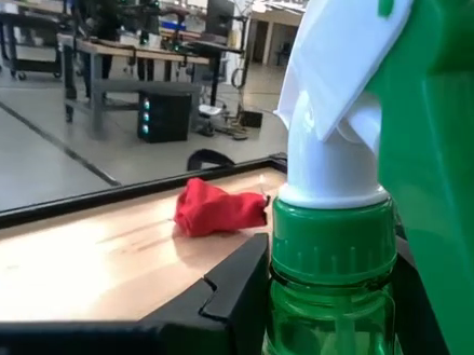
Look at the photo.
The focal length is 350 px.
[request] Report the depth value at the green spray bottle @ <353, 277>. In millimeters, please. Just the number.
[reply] 77
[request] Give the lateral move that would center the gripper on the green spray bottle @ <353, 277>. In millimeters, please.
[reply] right 4
